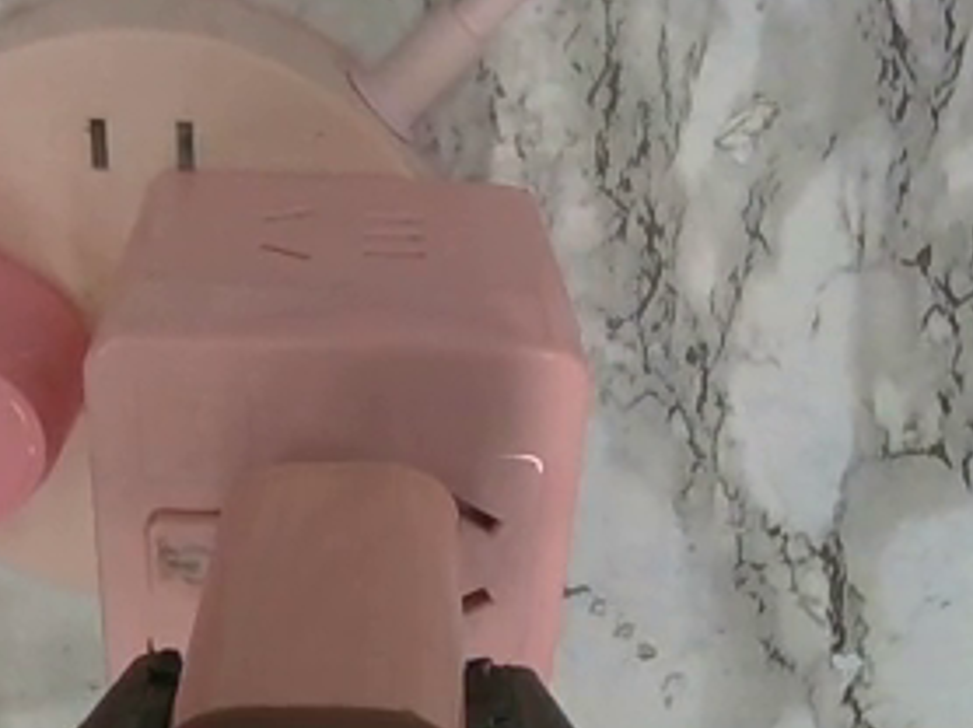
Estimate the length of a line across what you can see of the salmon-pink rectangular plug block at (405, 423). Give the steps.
True size ≈ 5.7 cm
Opposite edges: (88, 421), (585, 425)
Size in pixels = sqrt((585 - 88)^2 + (425 - 421)^2) = 497 px
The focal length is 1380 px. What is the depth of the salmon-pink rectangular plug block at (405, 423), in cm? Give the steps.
Depth = focal length * true size / size in pixels = 1380 * 5.7 / 497 = 15.8 cm
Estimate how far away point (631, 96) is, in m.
0.23
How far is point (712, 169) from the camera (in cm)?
23.8
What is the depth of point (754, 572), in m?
0.28
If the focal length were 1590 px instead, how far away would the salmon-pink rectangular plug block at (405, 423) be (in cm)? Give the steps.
Depth = focal length * true size / size in pixels = 1590 * 5.7 / 497 = 18.2 cm
